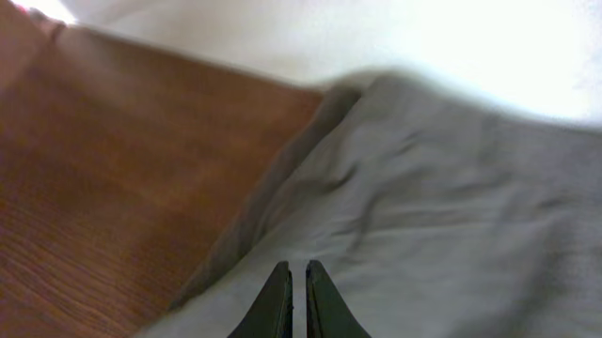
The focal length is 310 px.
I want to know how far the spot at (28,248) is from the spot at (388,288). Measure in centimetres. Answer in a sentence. The real-world distance between the spot at (28,248) and the spot at (388,288) is approximately 29.7 centimetres.
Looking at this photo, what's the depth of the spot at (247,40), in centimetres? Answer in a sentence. Along the camera's viewing axis, the spot at (247,40) is 26.3 centimetres out.
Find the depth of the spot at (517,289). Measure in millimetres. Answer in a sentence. The spot at (517,289) appears at a camera distance of 171 millimetres.
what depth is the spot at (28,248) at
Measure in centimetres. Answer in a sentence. The camera sees the spot at (28,248) at a depth of 26.0 centimetres.
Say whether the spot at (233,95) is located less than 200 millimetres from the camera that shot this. No
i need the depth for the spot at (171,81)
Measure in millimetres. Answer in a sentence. The distance between the lens and the spot at (171,81) is 320 millimetres.
